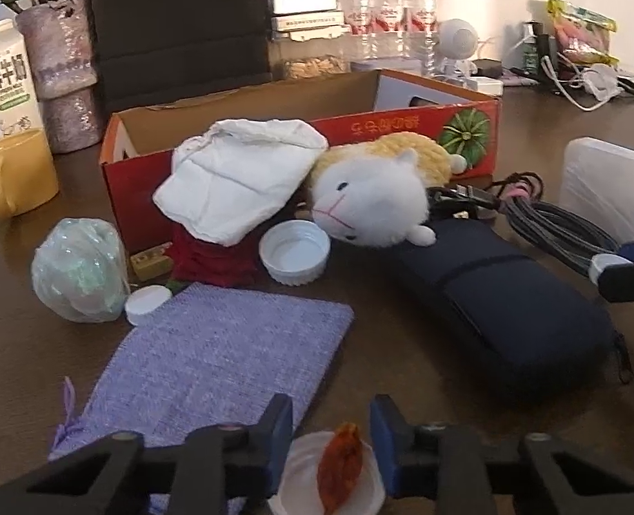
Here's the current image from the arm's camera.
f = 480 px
**What's the range from the camera to the purple cloth pouch near (219, 366)? Round it.**
~21 centimeters.

**Camera-to-wrapped ball near (82, 269) range? Round it.**
~24 centimeters.

**depth of the yellow mug near (13, 173)
Round it.**
~43 centimeters.

